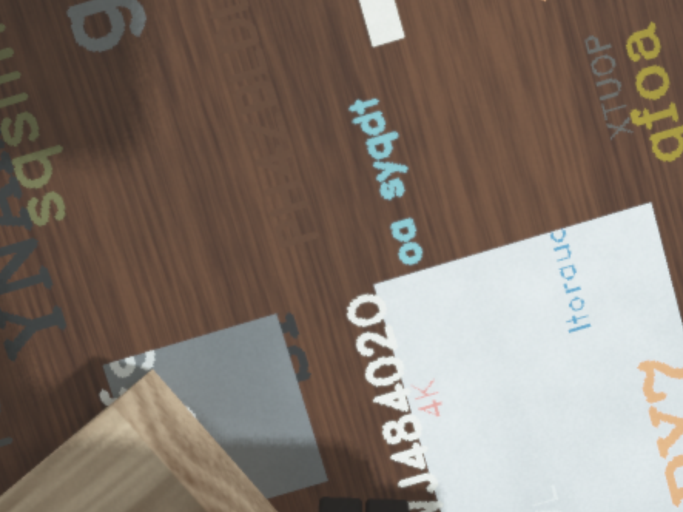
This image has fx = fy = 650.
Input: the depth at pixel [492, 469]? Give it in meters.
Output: It's roughly 0.160 meters from the lens.
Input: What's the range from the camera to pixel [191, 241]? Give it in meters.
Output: Somewhere near 0.155 meters.
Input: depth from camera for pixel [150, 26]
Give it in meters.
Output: Looks like 0.151 meters.
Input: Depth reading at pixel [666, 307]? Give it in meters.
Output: About 0.158 meters from the camera.
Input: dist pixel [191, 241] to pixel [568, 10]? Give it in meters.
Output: Approximately 0.103 meters.
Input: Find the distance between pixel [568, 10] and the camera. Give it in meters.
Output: Looks like 0.152 meters.
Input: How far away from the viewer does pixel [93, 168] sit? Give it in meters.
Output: That's 0.154 meters.
